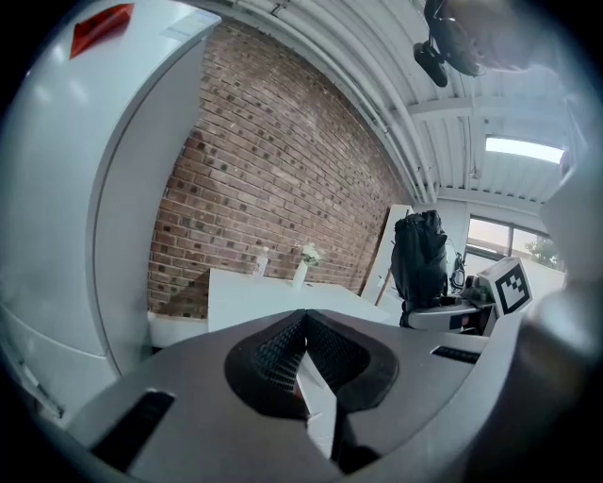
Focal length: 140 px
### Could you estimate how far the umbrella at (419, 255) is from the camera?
17 cm

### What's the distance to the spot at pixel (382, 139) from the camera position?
140 cm

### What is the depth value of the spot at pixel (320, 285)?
123 cm

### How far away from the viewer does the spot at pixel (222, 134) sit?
62 cm

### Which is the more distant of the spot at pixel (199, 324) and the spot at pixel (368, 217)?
the spot at pixel (368, 217)

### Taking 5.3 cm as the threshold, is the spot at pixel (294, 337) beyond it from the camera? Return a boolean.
true

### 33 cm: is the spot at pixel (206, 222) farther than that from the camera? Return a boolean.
true

